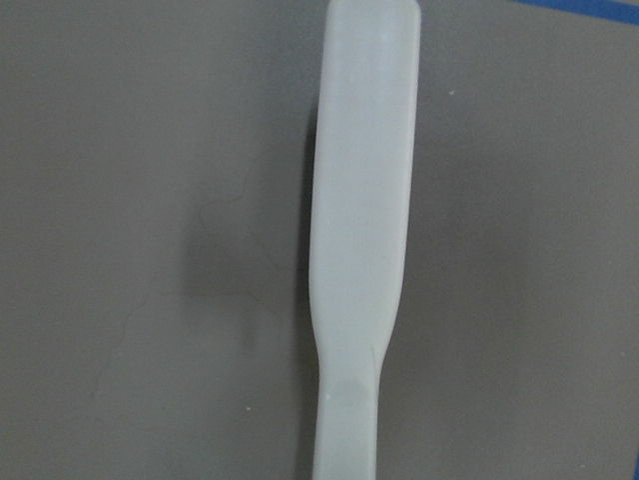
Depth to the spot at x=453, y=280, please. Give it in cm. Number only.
24.0

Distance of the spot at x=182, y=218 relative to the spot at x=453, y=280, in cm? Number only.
14.4

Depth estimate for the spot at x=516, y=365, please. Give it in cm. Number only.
24.0

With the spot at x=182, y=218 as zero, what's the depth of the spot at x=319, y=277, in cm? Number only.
-5.4

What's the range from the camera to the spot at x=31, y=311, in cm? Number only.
23.9

